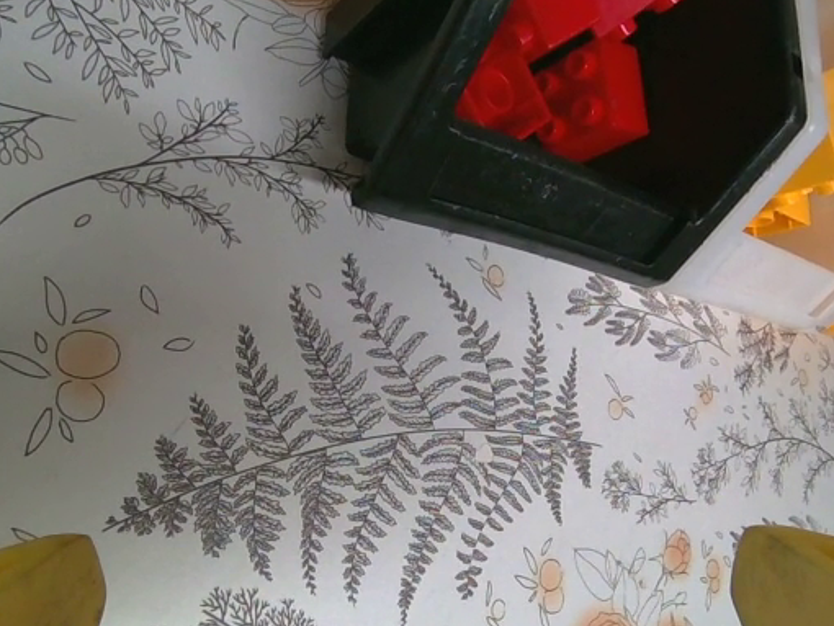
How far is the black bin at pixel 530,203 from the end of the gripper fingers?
0.108m
